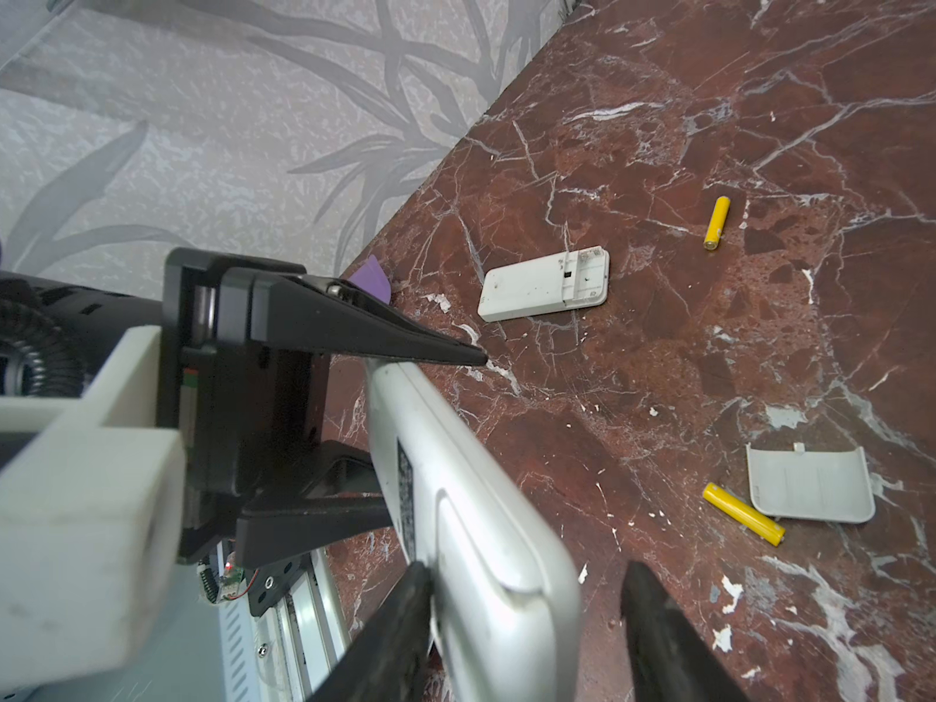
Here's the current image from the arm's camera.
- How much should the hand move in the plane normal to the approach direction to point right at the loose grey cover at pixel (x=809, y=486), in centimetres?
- right: 16.3 cm / down: 7.4 cm
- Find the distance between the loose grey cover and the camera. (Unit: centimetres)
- ~22.1 cm
